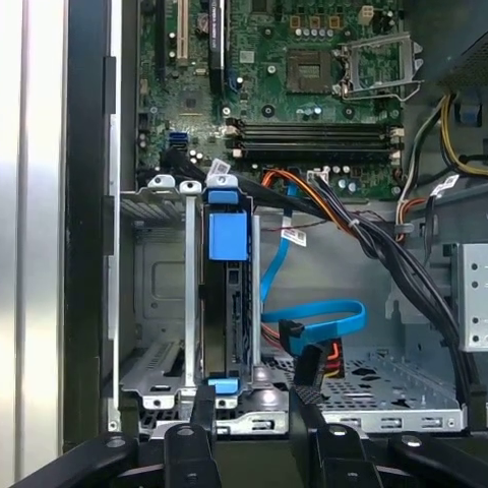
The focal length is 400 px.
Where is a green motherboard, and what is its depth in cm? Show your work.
Pixel: (303, 61)
Edge pixels: (139, 99), (398, 99)
Size in the image = 398 - 139 = 259 px
True size ≈ 23.9 cm
Depth = focal length · true size / size in the image = 400 · 23.9 / 259 = 36.9 cm
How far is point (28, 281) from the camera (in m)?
0.380
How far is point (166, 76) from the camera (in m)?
0.371
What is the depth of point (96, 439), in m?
0.106
